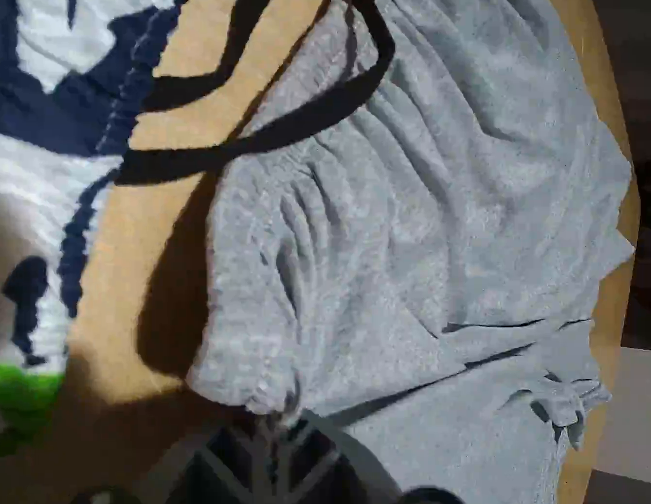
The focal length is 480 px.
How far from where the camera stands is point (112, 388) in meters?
0.104

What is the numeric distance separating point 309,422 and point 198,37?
0.100 m

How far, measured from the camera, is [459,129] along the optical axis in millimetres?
206

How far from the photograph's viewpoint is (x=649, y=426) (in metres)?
0.682

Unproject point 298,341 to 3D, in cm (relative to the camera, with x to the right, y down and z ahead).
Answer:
(-0.7, 2.4, 12.7)

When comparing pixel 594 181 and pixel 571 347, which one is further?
pixel 594 181

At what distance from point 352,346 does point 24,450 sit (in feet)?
0.329

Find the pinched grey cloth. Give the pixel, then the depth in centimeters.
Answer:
(273,401), 11.0 centimeters

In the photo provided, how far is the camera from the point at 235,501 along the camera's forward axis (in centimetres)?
8.1

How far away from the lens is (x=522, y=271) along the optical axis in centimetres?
25.8

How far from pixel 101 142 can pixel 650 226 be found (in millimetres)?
1294

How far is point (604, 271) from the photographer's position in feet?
1.252

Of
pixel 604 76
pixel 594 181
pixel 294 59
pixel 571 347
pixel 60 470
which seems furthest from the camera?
pixel 604 76

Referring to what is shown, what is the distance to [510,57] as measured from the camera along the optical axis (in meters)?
0.242

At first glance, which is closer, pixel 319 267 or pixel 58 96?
pixel 58 96

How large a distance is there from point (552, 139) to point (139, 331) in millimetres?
261

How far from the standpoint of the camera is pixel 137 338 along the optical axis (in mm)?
108

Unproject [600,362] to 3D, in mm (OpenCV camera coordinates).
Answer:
(293, 115, 492)
